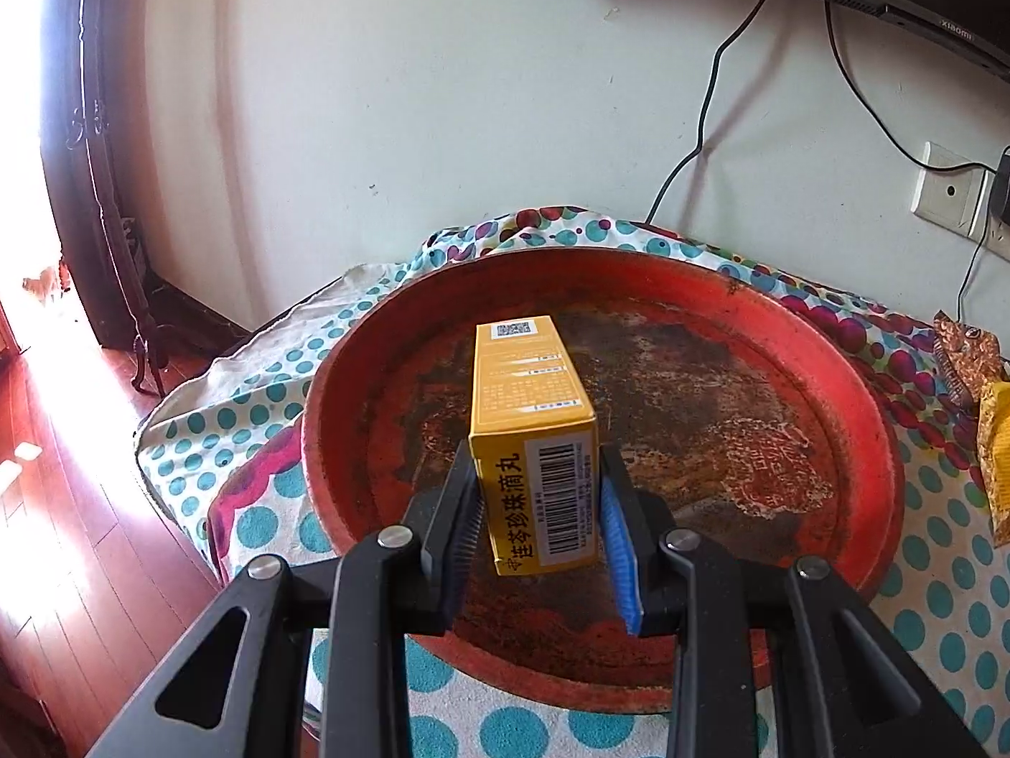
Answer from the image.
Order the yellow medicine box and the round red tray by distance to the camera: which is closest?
The yellow medicine box.
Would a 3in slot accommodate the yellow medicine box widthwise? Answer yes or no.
Yes.
